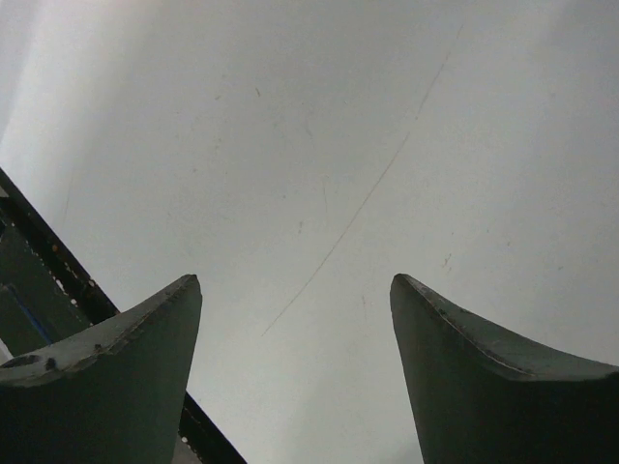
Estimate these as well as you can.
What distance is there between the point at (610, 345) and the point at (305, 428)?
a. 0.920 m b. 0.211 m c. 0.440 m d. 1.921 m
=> b
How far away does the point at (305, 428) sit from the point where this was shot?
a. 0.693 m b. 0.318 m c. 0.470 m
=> b
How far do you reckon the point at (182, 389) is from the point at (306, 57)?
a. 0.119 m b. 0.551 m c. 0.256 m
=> c
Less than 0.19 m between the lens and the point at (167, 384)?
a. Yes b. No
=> a
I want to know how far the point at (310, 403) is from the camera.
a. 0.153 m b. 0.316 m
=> b
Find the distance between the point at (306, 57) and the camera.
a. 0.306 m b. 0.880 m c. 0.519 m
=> a
